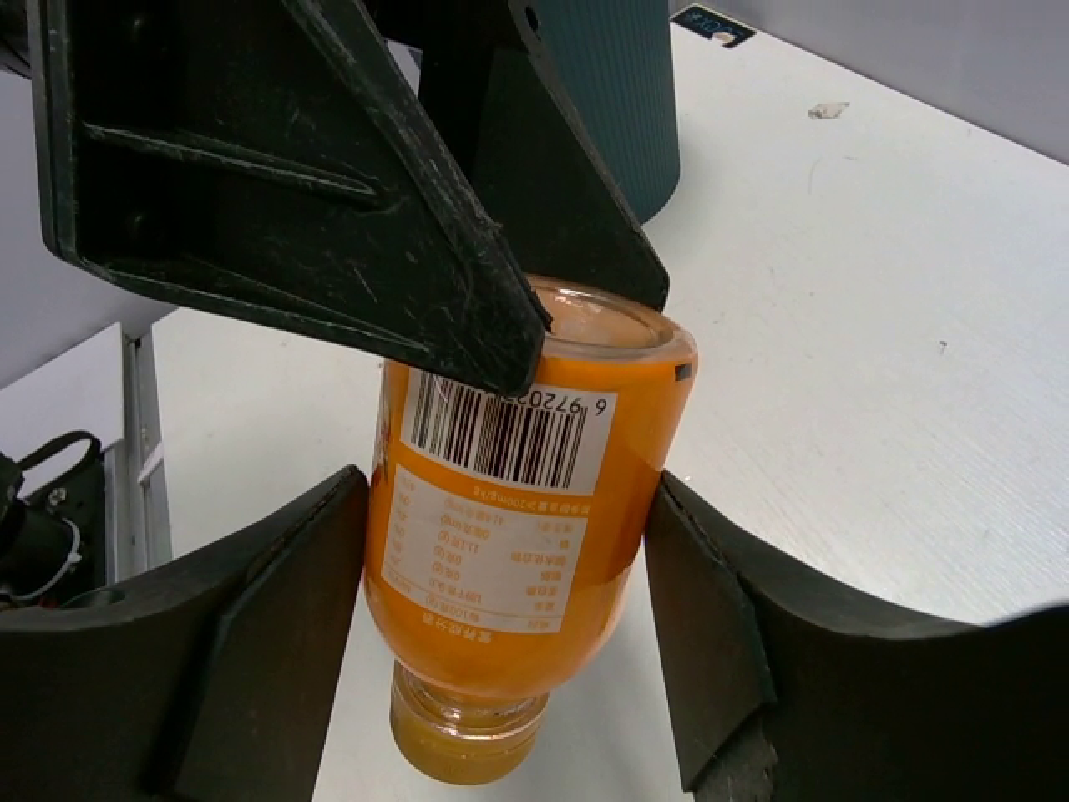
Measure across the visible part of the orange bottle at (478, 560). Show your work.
Actual size ≈ 12.0 cm
Edge pixels: (414, 763), (567, 284)
Size in the image = sqrt((567 - 414)^2 + (763 - 284)^2) = 503 px
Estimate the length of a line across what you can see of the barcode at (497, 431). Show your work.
Actual size ≈ 3.6 cm
Edge pixels: (406, 420), (603, 444)
Size in the image = sqrt((603 - 406)^2 + (444 - 420)^2) = 198 px
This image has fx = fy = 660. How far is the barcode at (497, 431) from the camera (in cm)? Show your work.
Depth = focal length * actual size / size in the image = 660 * 3.6 / 198 = 12.0 cm
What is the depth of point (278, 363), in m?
0.592
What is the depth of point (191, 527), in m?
0.510
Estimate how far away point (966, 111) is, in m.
0.494
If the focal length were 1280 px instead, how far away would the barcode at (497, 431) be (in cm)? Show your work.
Depth = focal length * actual size / size in the image = 1280 * 3.6 / 198 = 23.3 cm
